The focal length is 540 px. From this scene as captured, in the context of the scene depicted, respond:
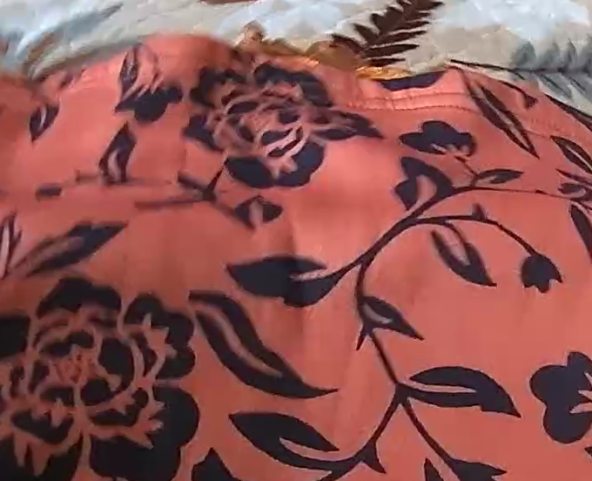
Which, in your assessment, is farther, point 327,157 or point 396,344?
point 327,157

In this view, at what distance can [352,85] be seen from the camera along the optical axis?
8.86 inches

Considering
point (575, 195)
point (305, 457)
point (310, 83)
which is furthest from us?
point (310, 83)

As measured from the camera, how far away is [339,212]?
17.9 centimetres

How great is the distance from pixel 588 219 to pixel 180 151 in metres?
0.153

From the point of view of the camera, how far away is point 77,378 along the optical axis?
0.455 ft

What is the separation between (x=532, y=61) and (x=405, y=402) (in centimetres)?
23.0

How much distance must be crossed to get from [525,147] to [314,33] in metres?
0.144

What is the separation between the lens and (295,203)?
0.183 metres

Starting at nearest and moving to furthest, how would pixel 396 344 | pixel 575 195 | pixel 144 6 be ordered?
pixel 396 344 < pixel 575 195 < pixel 144 6

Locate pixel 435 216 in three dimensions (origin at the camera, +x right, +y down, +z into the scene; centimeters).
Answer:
(4.7, -1.0, 17.8)

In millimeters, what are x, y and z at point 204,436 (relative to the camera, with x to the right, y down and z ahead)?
(-23, 51, 132)

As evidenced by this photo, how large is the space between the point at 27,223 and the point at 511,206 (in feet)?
0.554

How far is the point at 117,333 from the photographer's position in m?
0.148

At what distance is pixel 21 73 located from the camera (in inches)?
11.44

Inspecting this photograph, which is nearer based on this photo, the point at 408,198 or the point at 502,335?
the point at 502,335

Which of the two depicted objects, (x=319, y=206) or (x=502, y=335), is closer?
(x=502, y=335)

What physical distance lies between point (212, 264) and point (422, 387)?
0.073 m

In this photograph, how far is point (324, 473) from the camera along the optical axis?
0.127m

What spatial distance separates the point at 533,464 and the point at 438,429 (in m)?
0.030

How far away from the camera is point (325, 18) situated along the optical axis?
11.95 inches

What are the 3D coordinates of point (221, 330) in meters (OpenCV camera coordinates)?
(-0.021, 0.026, 0.152)

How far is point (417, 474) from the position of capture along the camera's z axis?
127mm
